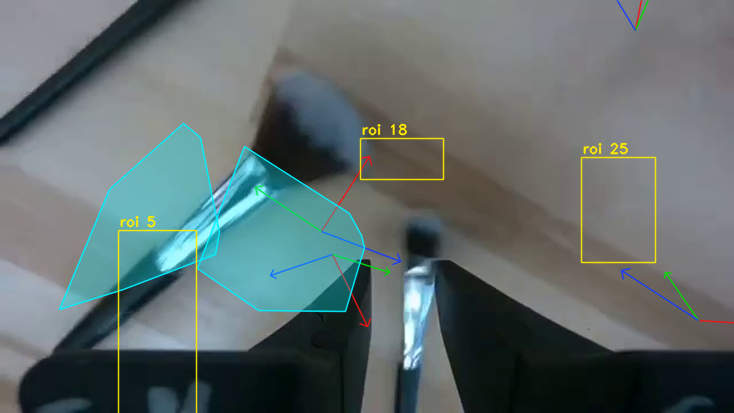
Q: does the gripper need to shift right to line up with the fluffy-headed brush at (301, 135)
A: no
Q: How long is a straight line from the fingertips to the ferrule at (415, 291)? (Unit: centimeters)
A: 1.9
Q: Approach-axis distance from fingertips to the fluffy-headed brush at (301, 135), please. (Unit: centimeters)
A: 1.2
